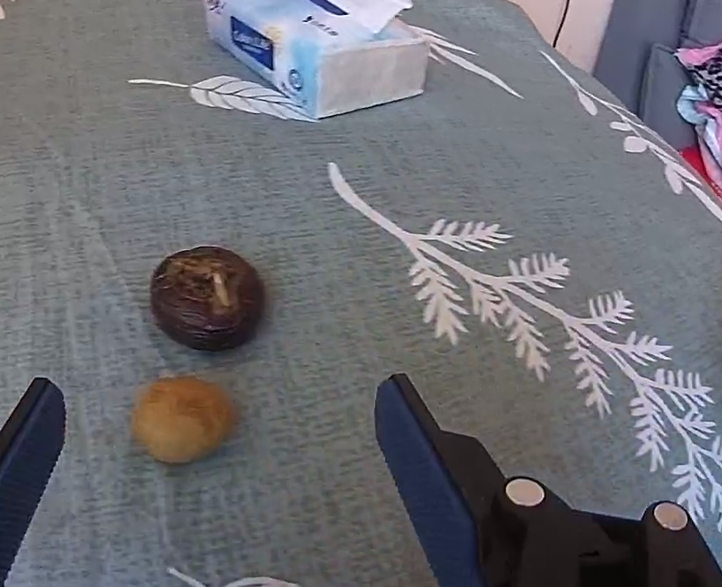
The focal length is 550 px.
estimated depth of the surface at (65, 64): 11 inches
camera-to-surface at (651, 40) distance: 50 inches
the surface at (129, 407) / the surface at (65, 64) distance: 9 inches
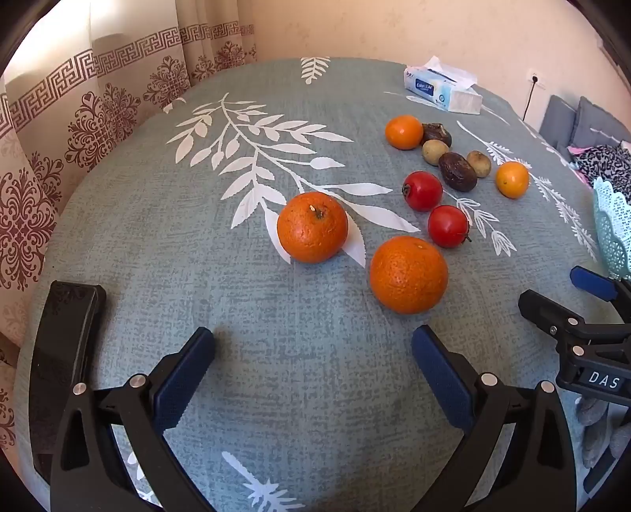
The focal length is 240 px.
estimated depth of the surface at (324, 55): 31 inches
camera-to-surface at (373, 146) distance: 8 inches
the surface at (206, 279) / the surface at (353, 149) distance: 7 inches
